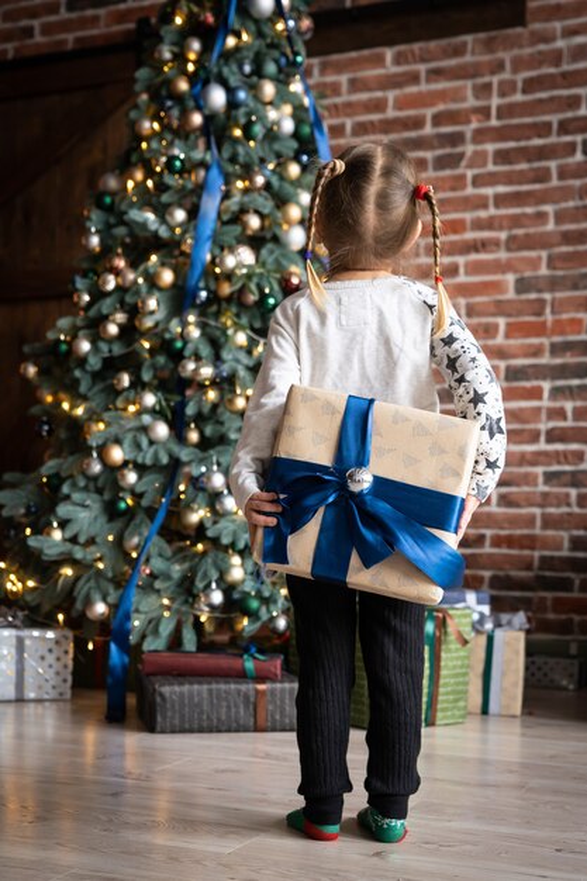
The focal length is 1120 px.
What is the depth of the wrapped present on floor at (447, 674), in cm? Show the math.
Opposite edges: (449, 608), (445, 726)
True size ~ 32.6 cm
Size in pixels = sqrt((449 - 445)**2 + (726 - 608)**2) = 118 px
Distance from the camera = focal length * true size / size in pixels = 1120 * 32.6 / 118 = 309.4 cm
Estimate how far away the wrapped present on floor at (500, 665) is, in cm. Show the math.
Opposite edges: (513, 614), (508, 716)
True size ~ 30.4 cm
Size in pixels = sqrt((513 - 508)**2 + (716 - 614)**2) = 102 px
Distance from the camera = focal length * true size / size in pixels = 1120 * 30.4 / 102 = 333.8 cm
